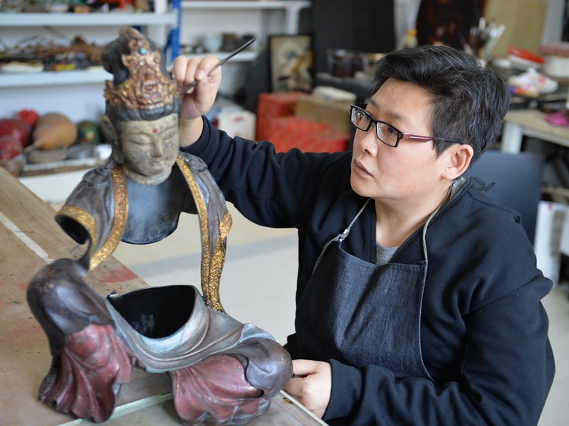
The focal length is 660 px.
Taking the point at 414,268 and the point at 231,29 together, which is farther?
the point at 231,29

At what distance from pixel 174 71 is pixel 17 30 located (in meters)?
3.18

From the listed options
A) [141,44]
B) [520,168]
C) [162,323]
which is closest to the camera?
[141,44]

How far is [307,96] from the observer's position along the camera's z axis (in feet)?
14.6

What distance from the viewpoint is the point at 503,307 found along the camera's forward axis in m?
1.15

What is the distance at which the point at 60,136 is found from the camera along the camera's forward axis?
3.74 meters

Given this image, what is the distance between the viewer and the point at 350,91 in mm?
4236

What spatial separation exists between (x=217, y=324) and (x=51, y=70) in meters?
2.94

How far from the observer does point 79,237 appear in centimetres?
100

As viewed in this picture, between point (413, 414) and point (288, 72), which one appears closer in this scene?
point (413, 414)

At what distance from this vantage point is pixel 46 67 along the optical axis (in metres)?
3.58

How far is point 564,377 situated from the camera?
242 cm

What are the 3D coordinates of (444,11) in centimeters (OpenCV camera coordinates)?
(115, -144, 476)

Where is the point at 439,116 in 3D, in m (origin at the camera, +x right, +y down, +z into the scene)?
(0.27, -0.17, 1.17)

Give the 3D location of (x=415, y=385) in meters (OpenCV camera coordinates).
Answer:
(0.23, 0.31, 1.19)

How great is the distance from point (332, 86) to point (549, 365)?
11.1ft

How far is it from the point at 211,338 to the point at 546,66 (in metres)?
3.40

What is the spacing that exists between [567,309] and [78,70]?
2.75 metres

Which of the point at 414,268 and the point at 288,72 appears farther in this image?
the point at 288,72

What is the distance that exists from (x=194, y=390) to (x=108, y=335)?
0.15 metres

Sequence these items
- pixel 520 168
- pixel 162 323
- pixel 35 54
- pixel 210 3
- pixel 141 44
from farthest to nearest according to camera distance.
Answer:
pixel 210 3 > pixel 35 54 > pixel 520 168 > pixel 162 323 > pixel 141 44

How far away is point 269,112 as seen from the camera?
4565 mm

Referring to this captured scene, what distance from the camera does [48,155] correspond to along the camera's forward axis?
11.9 ft
